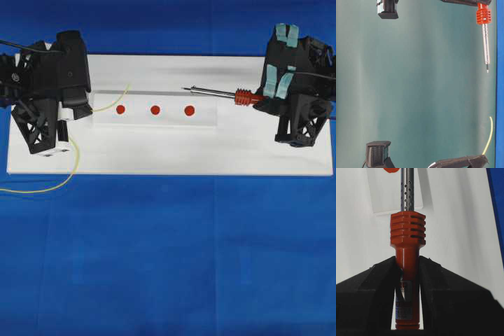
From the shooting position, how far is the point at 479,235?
10.27 inches

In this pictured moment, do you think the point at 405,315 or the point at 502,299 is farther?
the point at 502,299

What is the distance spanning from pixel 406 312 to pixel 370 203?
15.0cm

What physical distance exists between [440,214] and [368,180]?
8.6cm

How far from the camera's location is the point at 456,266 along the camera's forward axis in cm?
25.8

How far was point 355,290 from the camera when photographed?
0.08m

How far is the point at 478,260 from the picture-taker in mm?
260

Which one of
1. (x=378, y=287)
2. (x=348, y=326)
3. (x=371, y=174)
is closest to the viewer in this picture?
(x=348, y=326)

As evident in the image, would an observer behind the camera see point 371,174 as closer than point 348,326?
No

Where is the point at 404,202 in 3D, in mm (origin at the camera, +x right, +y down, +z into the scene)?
(-10, -33, 153)

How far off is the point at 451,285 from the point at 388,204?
17.0 cm

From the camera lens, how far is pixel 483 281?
26.0 centimetres

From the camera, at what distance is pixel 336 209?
25.0cm

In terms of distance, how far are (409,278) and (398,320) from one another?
0.03 meters

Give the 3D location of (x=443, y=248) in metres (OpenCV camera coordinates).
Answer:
(0.026, -0.004, 0.257)

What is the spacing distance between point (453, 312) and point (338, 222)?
213mm

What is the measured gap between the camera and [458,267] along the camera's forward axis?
0.847 ft

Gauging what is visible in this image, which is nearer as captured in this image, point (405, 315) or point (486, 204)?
point (405, 315)

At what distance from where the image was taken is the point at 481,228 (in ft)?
0.86

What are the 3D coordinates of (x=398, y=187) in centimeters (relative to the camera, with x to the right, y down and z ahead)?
(-2.3, -6.8, 24.2)

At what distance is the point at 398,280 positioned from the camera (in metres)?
0.15

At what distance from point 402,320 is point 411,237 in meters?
0.05

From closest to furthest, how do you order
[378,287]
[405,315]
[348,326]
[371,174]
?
[348,326]
[378,287]
[405,315]
[371,174]
